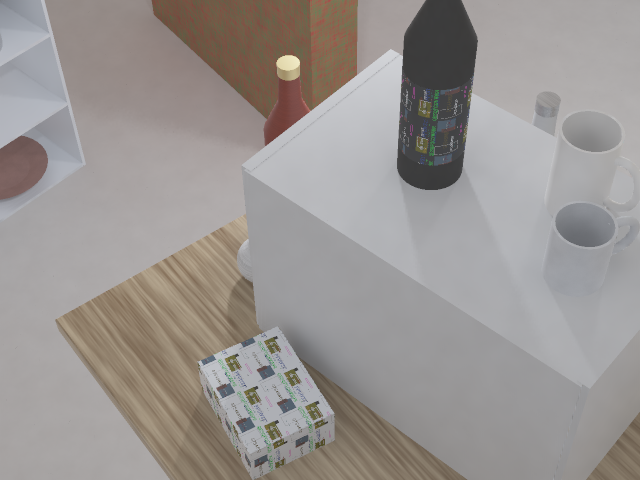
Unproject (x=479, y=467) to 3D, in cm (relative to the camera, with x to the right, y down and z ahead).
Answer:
(19.1, 27.2, 129.1)

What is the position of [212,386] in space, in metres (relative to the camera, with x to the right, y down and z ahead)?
(-0.134, 0.183, 1.347)

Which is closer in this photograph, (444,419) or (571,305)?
(571,305)

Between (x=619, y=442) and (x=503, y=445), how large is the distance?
222 mm

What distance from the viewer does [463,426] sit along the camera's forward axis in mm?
1258

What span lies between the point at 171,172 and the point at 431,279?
6.371 feet

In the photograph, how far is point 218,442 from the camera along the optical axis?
137.0 centimetres

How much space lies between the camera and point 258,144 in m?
3.06

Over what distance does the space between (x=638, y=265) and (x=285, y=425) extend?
0.46 metres

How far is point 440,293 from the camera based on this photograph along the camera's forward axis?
112.9cm

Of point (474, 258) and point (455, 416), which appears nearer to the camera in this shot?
point (474, 258)

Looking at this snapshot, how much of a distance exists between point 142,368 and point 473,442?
46.1 centimetres

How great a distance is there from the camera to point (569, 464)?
1.18 m

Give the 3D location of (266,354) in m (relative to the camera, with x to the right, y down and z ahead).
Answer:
(-0.068, 0.146, 1.378)

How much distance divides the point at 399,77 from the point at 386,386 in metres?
0.39

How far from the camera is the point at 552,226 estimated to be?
1.09 meters

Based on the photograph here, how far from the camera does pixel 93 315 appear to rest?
4.939ft

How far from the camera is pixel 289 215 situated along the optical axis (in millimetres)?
1242

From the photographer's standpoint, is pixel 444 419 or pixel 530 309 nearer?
pixel 530 309

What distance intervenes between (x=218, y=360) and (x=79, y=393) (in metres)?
1.25

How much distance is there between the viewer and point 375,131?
1.29 meters
